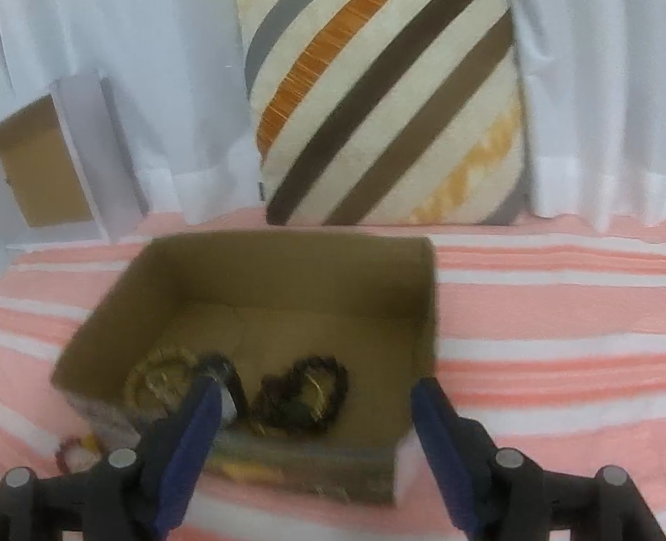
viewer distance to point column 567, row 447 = 22.7 cm
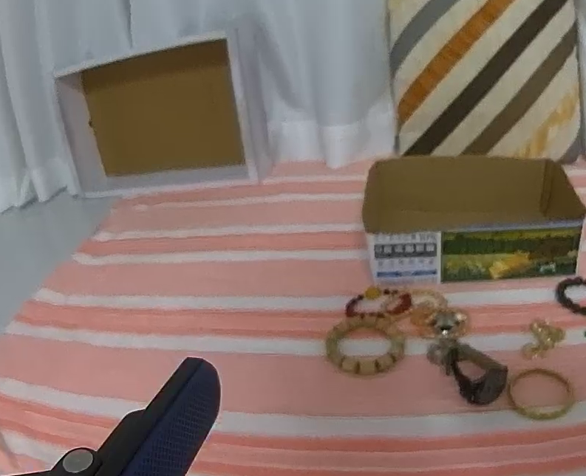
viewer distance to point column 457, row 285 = 54.1 cm
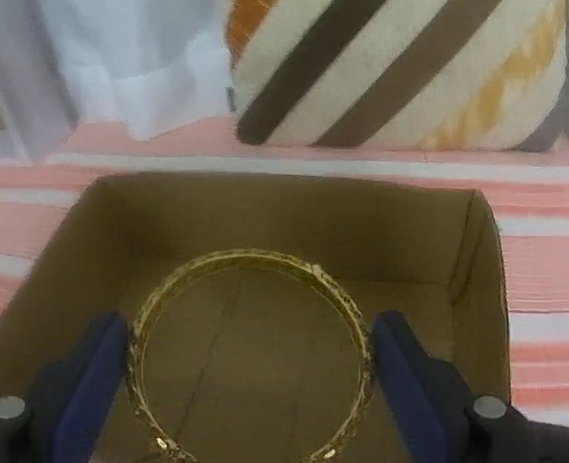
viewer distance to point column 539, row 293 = 31.5 cm
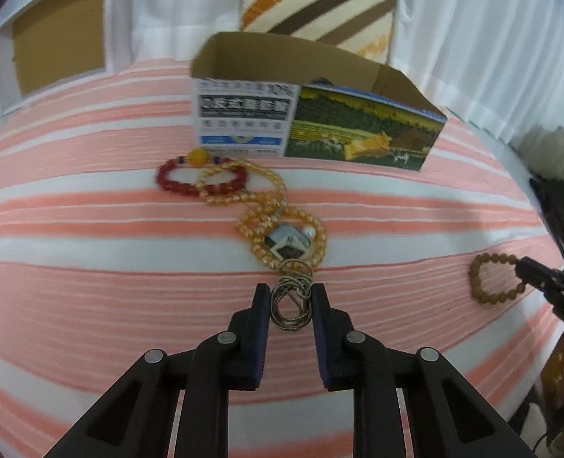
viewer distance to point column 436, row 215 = 22.8 cm
